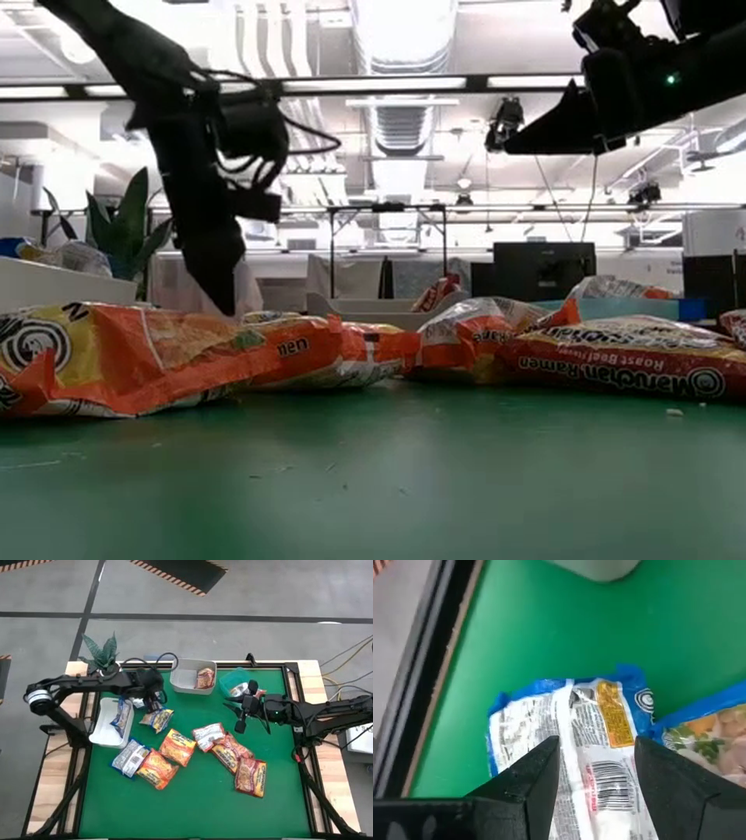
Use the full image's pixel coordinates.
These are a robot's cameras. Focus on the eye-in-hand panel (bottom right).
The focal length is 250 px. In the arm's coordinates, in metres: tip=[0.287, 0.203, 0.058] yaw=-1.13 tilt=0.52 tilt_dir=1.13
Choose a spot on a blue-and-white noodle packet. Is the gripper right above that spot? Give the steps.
Blue-and-white noodle packet: at (587, 732)
Where the gripper would land: (613, 739)
Gap right in the picture ≈ -0.015 m
Gap up in the picture ≈ 0.004 m
Picture right, in the arm's axes = (cos(yaw), sin(yaw)) = (cos(-1.13), sin(-1.13)) = (0.427, -0.904)
Picture up, in the arm's axes = (-sin(yaw), cos(yaw)) = (0.904, 0.427)
Move = gap right × picture right + gap up × picture up = -0.015 × (0.427, -0.904) + 0.004 × (0.904, 0.427) = (-0.003, 0.015) m
Goal = tip + move = (0.287, 0.203) + (-0.003, 0.015) = (0.284, 0.218) m
Length of the move = √((-0.003)² + 0.015²) = 0.015 m
Lined up (within 0.02 m)? 0.015 < 0.02, so yes
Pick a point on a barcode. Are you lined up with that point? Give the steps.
Barcode: at (598, 779)
Where the gripper would land: (613, 739)
Gap right in the picture ≈ -0.009 m
Gap up in the picture ≈ -0.023 m
Picture right, in the arm's axes = (cos(yaw), sin(yaw)) = (cos(-1.13), sin(-1.13)) = (0.427, -0.904)
Picture up, in the arm's axes = (-sin(yaw), cos(yaw)) = (0.904, 0.427)
Move = gap right × picture right + gap up × picture up = -0.009 × (0.427, -0.904) + (-0.023) × (0.904, 0.427) = (-0.025, -0.002) m
Goal = tip + move = (0.287, 0.203) + (-0.025, -0.002) = (0.262, 0.201) m
Length of the move = √((-0.025)² + (-0.002)²) = 0.025 m
Lined up (within 0.02 m)? 0.025 ≥ 0.02, so no
